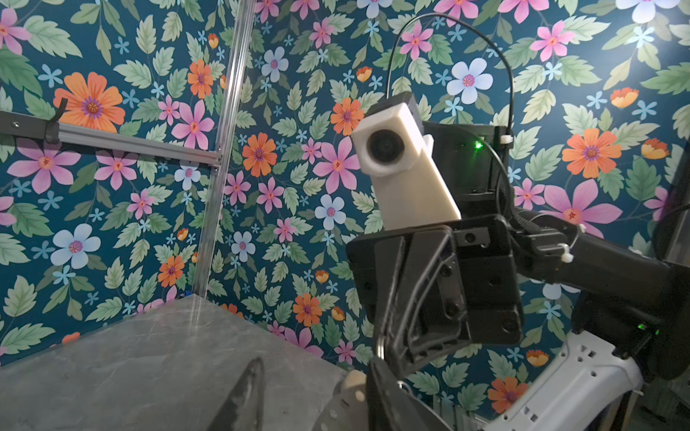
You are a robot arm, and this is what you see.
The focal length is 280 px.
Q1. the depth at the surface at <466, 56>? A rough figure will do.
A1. Roughly 64 centimeters.

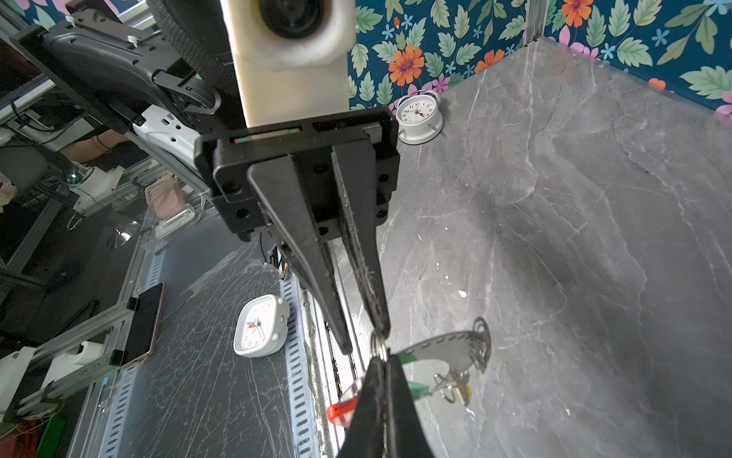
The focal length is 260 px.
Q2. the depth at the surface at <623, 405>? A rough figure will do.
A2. Roughly 30 centimeters.

